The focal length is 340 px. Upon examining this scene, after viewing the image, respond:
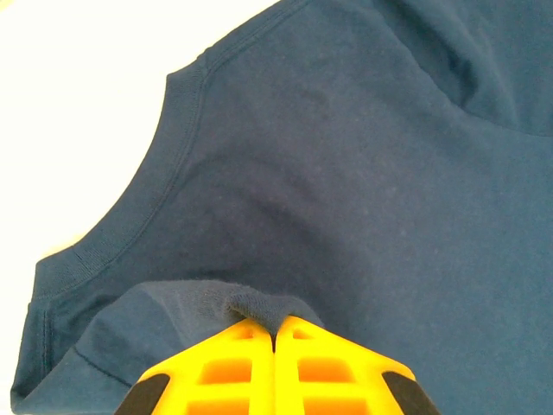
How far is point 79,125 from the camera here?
0.222 meters

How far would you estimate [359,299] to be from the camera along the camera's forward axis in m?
0.236

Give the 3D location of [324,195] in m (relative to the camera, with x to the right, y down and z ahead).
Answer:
(0.037, -0.009, 0.235)

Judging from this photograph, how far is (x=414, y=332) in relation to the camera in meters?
0.239

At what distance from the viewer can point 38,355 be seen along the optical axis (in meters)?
0.213

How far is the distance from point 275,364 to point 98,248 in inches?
7.59

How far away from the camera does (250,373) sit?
0.070 metres

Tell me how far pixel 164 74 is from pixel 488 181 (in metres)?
0.242

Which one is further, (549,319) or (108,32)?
(549,319)

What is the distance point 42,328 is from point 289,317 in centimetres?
20.3

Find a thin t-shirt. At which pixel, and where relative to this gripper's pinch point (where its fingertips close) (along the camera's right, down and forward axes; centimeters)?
[363,190], offset (6.3, -4.8, 14.5)

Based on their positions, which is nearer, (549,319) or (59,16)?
(59,16)

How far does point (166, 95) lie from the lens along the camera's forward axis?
0.746 ft

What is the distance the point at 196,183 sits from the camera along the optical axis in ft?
0.748

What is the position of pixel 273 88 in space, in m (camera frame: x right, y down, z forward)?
(0.001, -0.083, 0.233)

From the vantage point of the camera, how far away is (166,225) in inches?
8.89

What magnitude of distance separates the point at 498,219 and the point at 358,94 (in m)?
0.137
